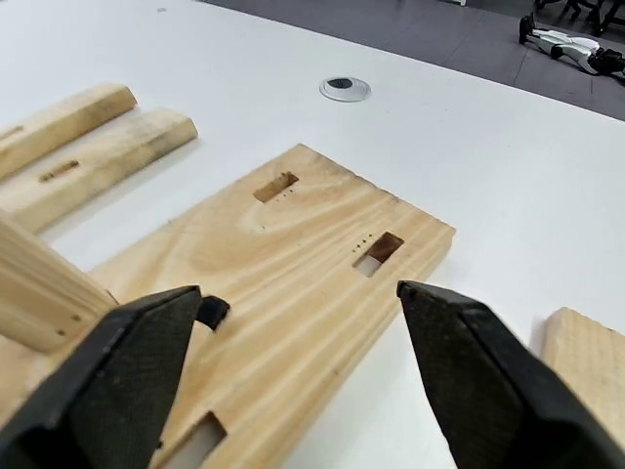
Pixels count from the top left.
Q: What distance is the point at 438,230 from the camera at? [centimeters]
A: about 18 centimeters
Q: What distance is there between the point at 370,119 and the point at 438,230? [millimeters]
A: about 171 millimeters
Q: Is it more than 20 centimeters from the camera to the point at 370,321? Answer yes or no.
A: no
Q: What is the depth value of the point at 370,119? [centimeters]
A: about 30 centimeters
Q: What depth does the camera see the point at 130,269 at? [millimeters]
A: about 160 millimeters
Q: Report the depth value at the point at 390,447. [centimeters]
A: about 14 centimeters
